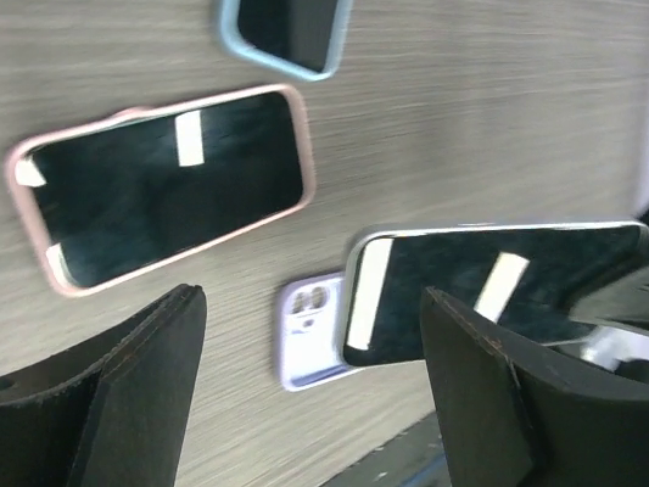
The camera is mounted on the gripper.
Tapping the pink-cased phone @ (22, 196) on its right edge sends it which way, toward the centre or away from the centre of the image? away from the centre
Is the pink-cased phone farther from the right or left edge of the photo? right
